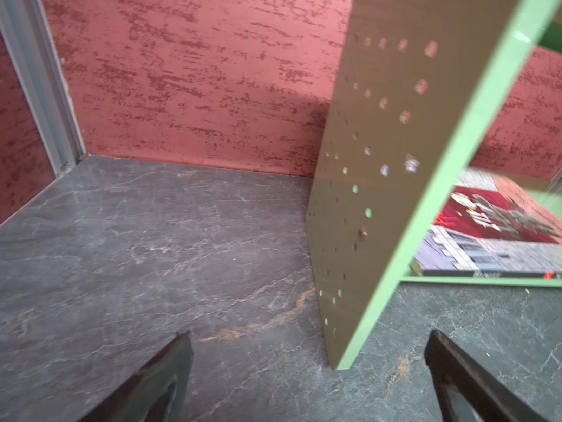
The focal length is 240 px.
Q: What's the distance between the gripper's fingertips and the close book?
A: That's about 16.6 centimeters.
